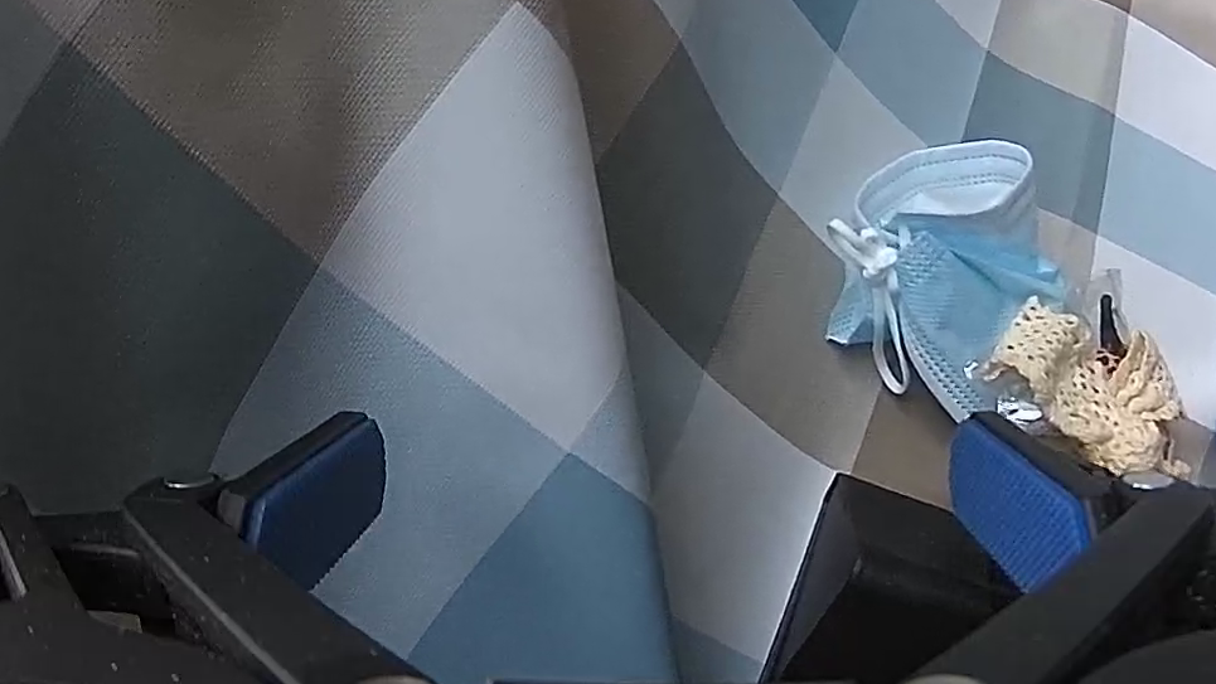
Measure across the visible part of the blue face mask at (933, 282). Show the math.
True span ~ 7.9 cm
Endpoints: (878, 367), (1021, 149)
Span in the image = sqrt((1021 - 878)**2 + (367 - 149)**2) = 261 px
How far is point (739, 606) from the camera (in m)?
0.234
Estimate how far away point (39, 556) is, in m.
0.073
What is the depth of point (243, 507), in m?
0.092
